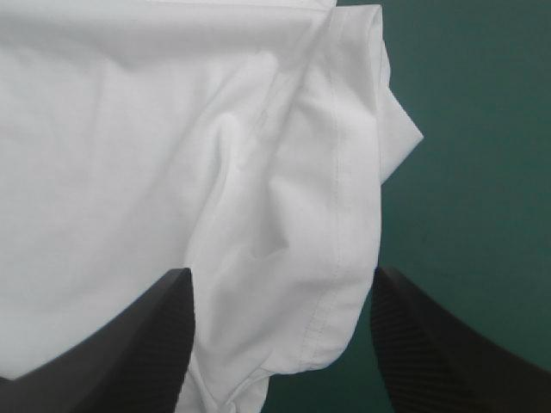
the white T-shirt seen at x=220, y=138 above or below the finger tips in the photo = above
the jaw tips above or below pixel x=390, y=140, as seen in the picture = below
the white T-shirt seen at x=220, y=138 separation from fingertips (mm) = 129
